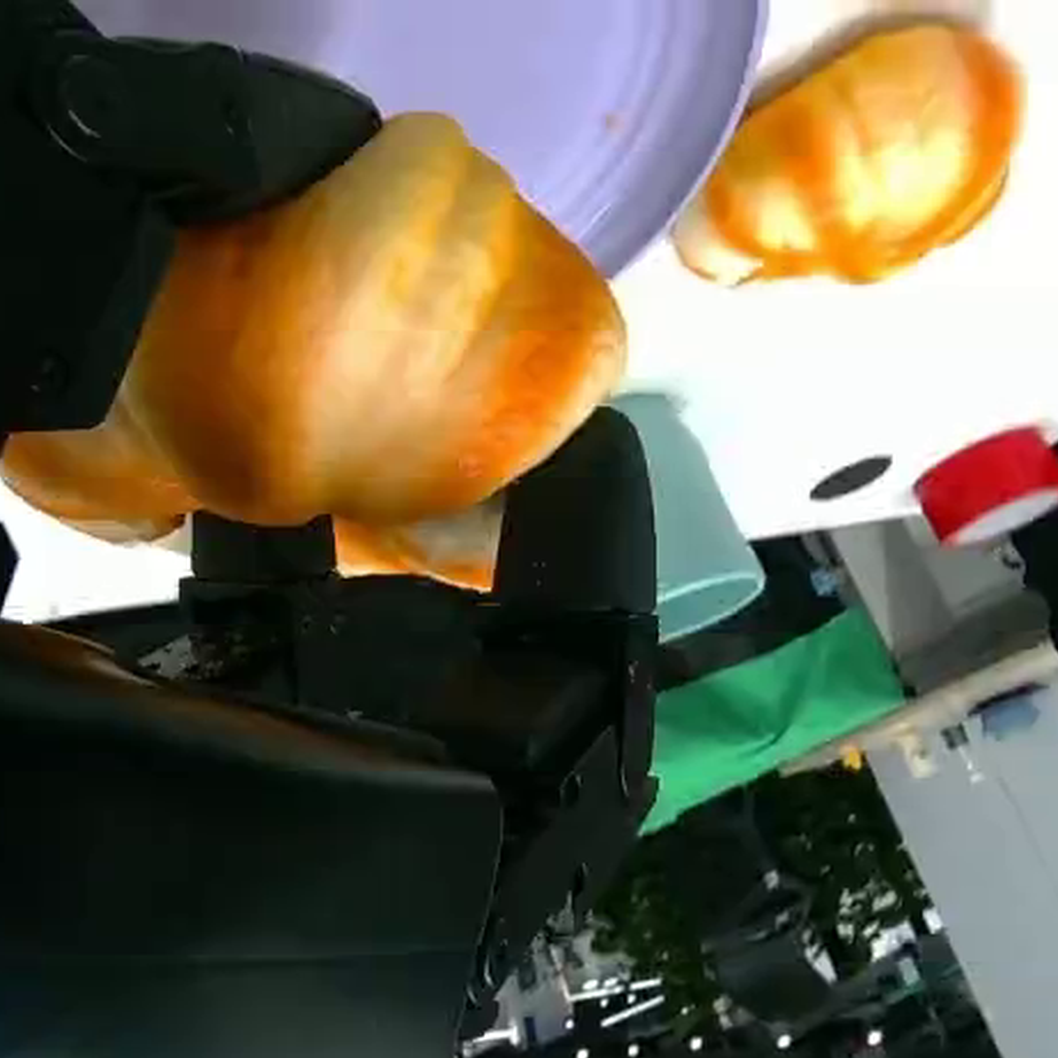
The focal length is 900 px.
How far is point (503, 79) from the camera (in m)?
0.22
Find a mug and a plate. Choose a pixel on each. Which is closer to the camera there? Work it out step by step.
Mug: at (689, 538), depth ≈ 36.3 cm
Plate: at (542, 90), depth ≈ 22.7 cm
Comparison: 22.7 < 36.3
Closer to the camera: plate
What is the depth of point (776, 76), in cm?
25.0
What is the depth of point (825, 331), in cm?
39.5
